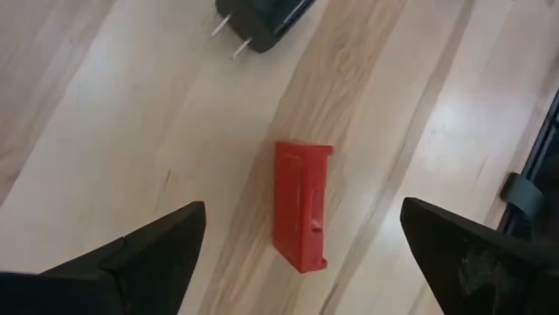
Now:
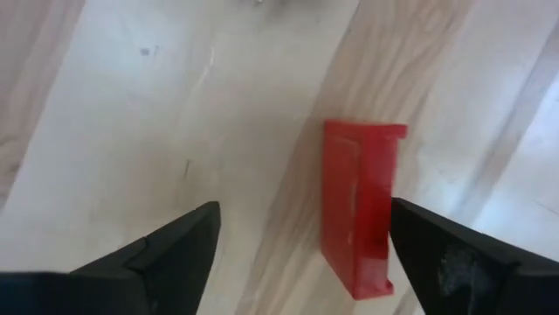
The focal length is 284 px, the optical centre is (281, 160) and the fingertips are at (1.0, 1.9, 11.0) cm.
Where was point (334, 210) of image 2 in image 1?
[284, 209]
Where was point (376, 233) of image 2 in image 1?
[315, 224]
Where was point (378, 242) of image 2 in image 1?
[317, 230]
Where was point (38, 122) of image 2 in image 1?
[39, 139]
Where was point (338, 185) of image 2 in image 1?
[287, 189]
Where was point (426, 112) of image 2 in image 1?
[348, 138]
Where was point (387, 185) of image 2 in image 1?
[321, 190]
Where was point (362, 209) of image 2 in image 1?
[305, 207]
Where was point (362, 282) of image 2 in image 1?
[305, 259]
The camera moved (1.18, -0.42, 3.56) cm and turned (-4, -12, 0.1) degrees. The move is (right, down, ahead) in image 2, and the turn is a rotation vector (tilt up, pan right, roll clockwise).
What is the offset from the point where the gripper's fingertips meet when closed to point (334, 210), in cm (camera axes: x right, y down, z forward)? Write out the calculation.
Match in image 1: (284, 209)
Lens distortion: small
Corrected for the turn = (284, 209) rotated by (4, 12, -0.1) degrees = (344, 190)
Shift in y = 190 - 210 = -20 px
Pixels from centre = 190 - 160 = 30 px
Depth = (focal length · move down - pixels from centre · move ahead) / shift = (284 · (-0.42) - 30 · 3.56) / (-20) = (-119.28 - 106.8) / (-20) = -226.08 / (-20) = 11.3 cm
Right of the camera = (x - centre x) · depth / focal length = (334 - 281) · 11.3 / 284 = 2.1 cm
Down from the camera = (y - centre y) · depth / focal length = (210 - 160) · 11.3 / 284 = 2.0 cm
From the fingertips = (right, down, depth) - fingertips = (2.1, 2.0, 11.3) - (1.0, 1.9, 11.0) = (1.1, 0.1, 0.3) cm
Would closing now pinch that exact spot? yes
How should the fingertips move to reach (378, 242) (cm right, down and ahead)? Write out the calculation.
Match in image 1: (317, 230)
Lens distortion: small
Corrected for the turn = (317, 230) rotated by (4, 12, -0.1) degrees = (379, 212)
Shift in y = 212 - 242 = -30 px
Pixels from centre = 212 - 160 = 52 px
Depth = (focal length · move down - pixels from centre · move ahead) / shift = (284 · (-0.42) - 52 · 3.56) / (-30) = (-119.28 - 185.12) / (-30) = -304.4 / (-30) = 10.1 cm
Right of the camera = (x - centre x) · depth / focal length = (378 - 281) · 10.1 / 284 = 3.4 cm
Down from the camera = (y - centre y) · depth / focal length = (242 - 160) · 10.1 / 284 = 2.9 cm
From the fingertips = (right, down, depth) - fingertips = (3.4, 2.9, 10.1) - (1.0, 1.9, 11.0) = (2.4, 1.0, -0.9) cm
Would closing now pinch that exact spot? maybe
